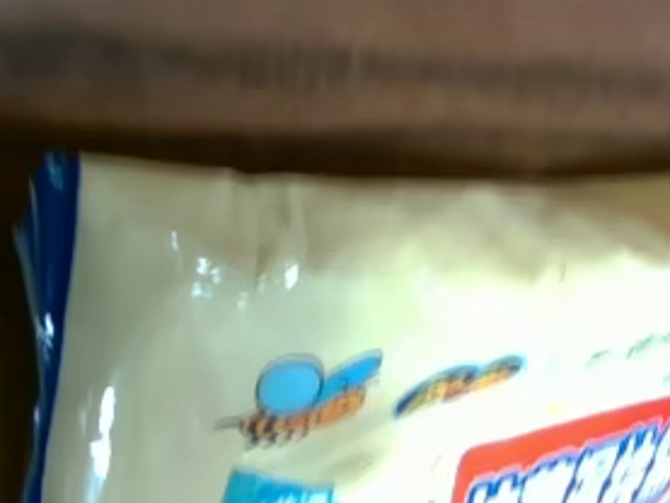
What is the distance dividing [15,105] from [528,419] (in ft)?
0.294

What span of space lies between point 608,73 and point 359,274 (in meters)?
0.069

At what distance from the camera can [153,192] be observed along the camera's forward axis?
0.215 ft

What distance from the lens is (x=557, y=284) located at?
10.6cm

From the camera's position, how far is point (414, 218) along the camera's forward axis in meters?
0.087

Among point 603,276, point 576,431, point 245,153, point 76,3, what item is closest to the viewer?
point 76,3

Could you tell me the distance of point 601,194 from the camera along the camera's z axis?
117mm

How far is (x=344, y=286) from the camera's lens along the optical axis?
0.079 m

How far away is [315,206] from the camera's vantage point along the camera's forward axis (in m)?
0.077

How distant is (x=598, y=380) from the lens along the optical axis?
0.431 ft

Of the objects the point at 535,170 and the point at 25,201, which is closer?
the point at 25,201

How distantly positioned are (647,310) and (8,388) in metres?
0.096

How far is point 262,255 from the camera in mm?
72

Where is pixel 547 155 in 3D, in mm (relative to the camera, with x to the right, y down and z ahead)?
(34, -15, 132)

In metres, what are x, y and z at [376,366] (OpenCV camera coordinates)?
(0.004, 0.013, 0.089)

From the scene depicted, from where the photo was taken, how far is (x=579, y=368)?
4.88 inches

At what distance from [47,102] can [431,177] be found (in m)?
0.061

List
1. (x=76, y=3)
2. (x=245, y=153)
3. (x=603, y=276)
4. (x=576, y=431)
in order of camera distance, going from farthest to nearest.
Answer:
(x=576, y=431) > (x=603, y=276) > (x=245, y=153) > (x=76, y=3)

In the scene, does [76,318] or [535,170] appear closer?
[76,318]

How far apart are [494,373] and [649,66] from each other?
0.062 m

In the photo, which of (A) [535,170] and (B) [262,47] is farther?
(A) [535,170]

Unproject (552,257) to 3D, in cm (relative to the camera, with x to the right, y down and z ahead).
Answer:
(2.7, 0.1, 10.4)

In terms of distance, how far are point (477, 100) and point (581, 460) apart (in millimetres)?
75
